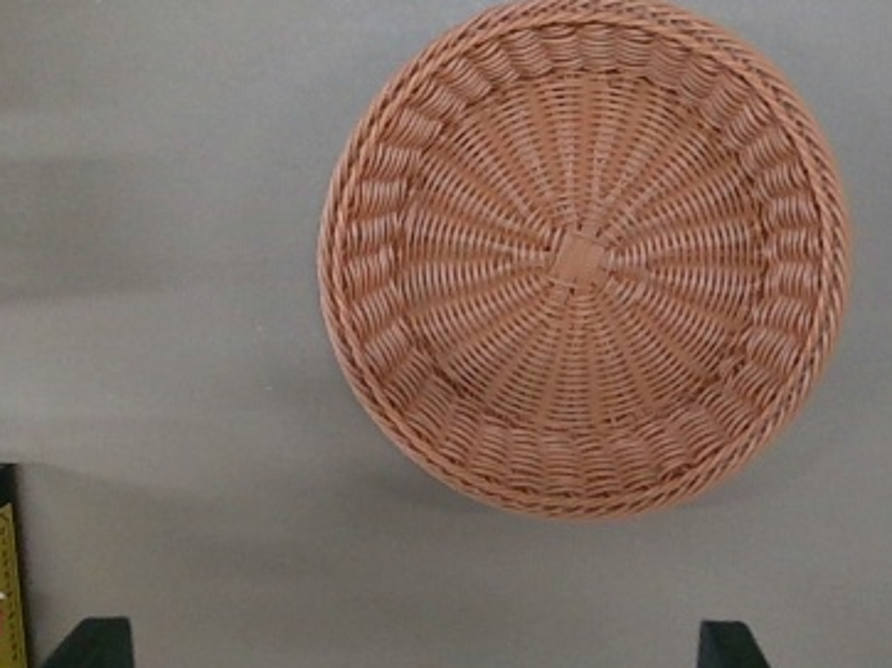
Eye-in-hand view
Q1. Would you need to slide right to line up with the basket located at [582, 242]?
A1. yes

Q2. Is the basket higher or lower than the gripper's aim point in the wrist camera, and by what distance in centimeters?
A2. 3.5 centimeters up

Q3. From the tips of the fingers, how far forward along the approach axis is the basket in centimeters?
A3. roughly 41.4 centimeters

